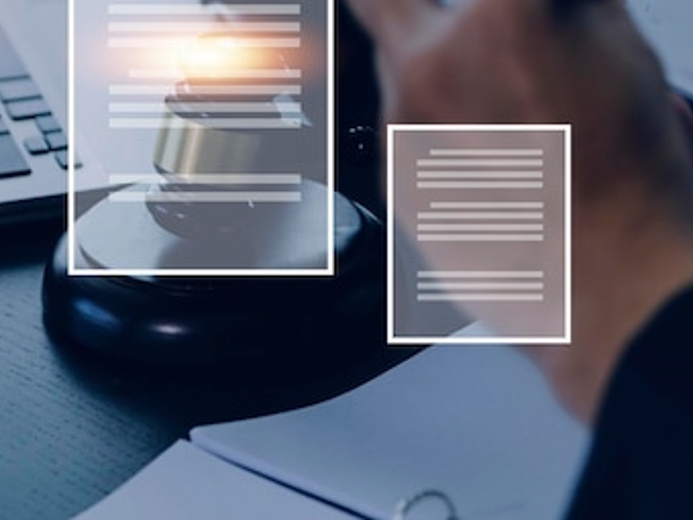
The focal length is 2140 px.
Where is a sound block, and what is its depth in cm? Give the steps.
Position in the image: (227, 308)
Edges: (43, 321), (382, 292)
Span in pixels = sqrt((382 - 43)**2 + (321 - 292)**2) = 340 px
Actual span ~ 11.1 cm
Distance = focal length * actual span / span in pixels = 2140 * 11.1 / 340 = 69.9 cm
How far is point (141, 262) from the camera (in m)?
0.709
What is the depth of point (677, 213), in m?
0.538
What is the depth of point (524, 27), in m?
0.538
